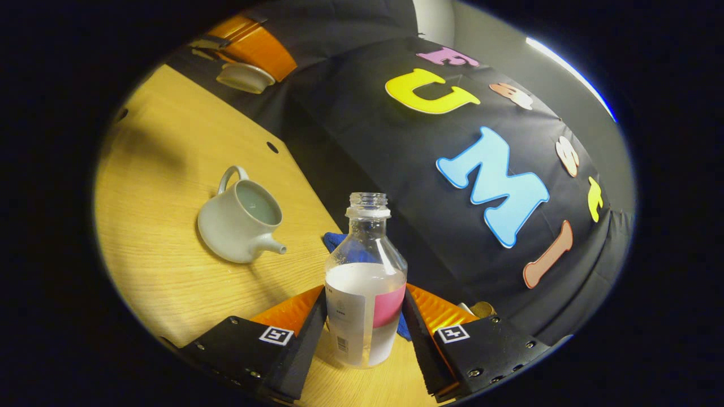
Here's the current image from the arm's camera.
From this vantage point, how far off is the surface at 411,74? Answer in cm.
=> approximately 52.4 centimeters
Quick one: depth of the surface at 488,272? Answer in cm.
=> approximately 39.1 centimeters
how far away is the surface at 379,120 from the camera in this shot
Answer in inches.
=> approximately 20.5 inches
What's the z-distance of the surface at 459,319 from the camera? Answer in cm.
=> approximately 7.6 centimeters
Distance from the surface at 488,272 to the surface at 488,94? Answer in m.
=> approximately 0.767 meters
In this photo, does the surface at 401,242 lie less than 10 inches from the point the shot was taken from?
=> no
